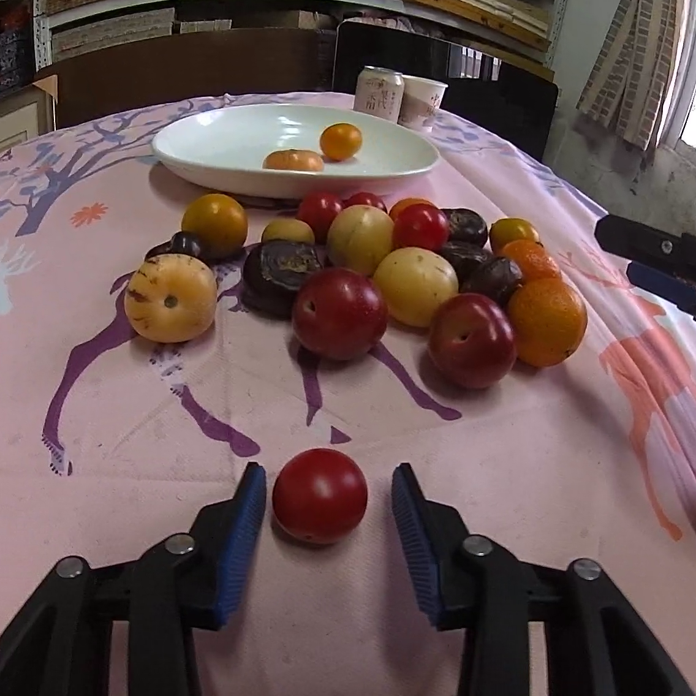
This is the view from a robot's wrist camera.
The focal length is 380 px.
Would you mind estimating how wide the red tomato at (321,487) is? 2.9 centimeters
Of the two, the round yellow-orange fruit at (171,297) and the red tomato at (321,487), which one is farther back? the round yellow-orange fruit
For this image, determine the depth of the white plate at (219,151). 30.3 centimeters
